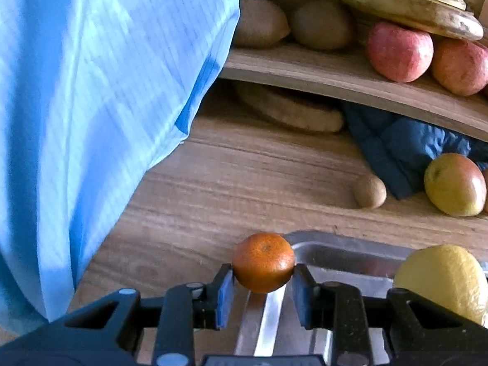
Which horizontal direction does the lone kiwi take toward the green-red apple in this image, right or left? Right.
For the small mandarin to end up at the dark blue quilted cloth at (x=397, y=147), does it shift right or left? Right.
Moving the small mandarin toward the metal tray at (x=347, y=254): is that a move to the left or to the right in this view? Right.
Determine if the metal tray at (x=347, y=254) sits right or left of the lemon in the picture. Left.
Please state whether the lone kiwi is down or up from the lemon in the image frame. Up.
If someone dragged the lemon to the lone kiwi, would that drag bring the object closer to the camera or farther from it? Farther.
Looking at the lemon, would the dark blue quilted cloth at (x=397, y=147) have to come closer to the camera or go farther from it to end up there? Closer.
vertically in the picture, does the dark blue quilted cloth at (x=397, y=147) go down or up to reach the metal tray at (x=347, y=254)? Down.
